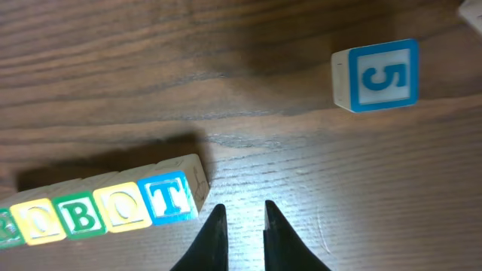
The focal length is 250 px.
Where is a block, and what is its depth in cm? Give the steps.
Position in the image: (373, 68)
Edge pixels: (372, 45), (380, 109)
Size in pixels = √((380 − 372)² + (109 − 45)²) = 64 px
True size ≈ 3.0 cm
Depth = focal length × true size ÷ size in pixels = 250 × 3.0 ÷ 64 = 11.7 cm
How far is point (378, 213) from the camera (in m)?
0.16
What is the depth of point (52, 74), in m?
0.16
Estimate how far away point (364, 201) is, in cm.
15.9
